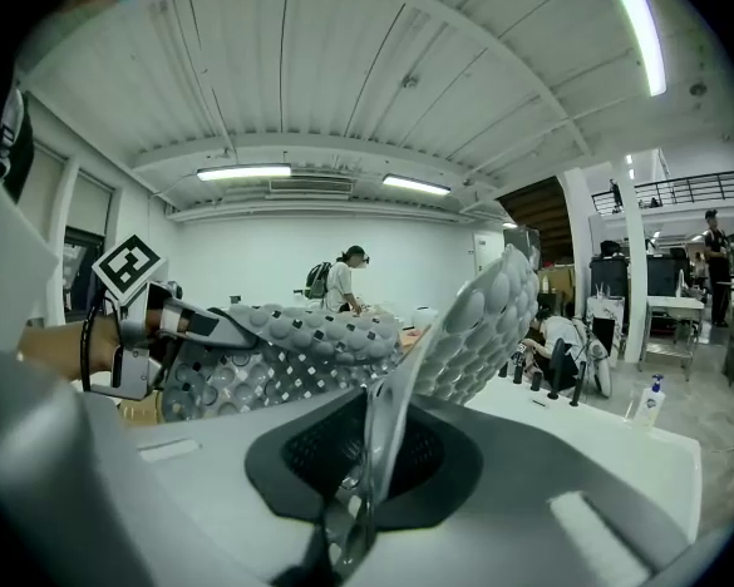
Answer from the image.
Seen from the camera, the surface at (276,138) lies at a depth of 1662 mm.
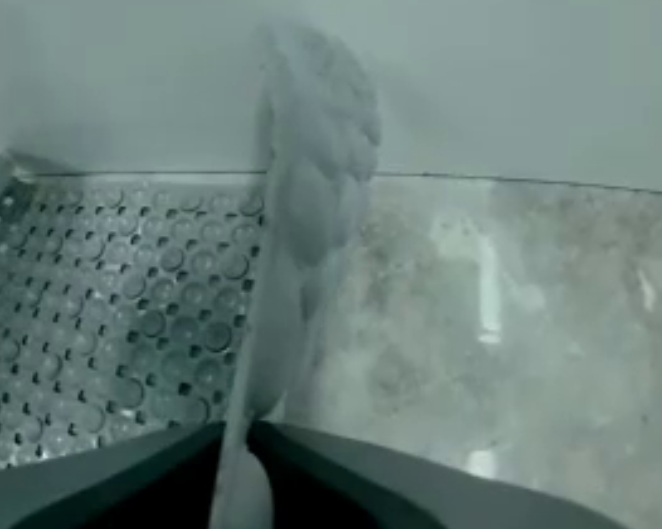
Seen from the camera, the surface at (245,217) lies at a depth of 290 mm.
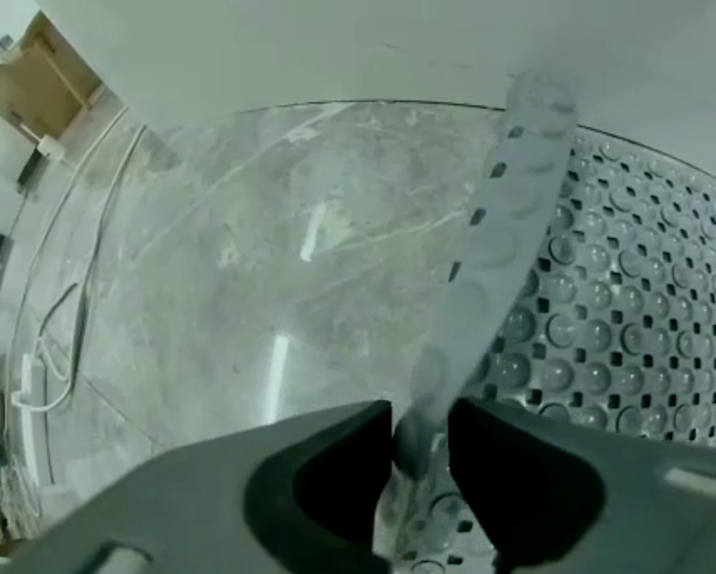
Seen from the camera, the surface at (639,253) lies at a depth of 106 mm.
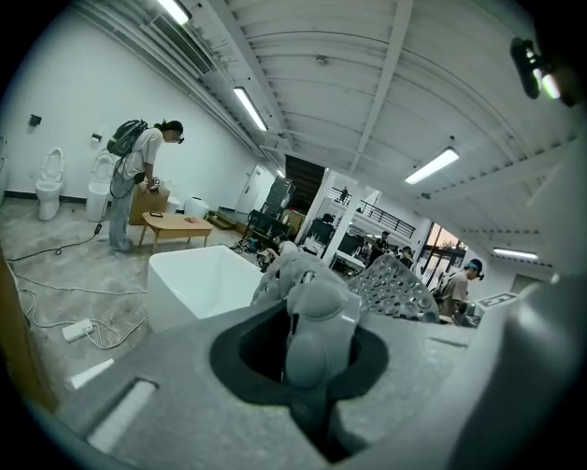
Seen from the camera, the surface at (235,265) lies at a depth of 1199 mm.
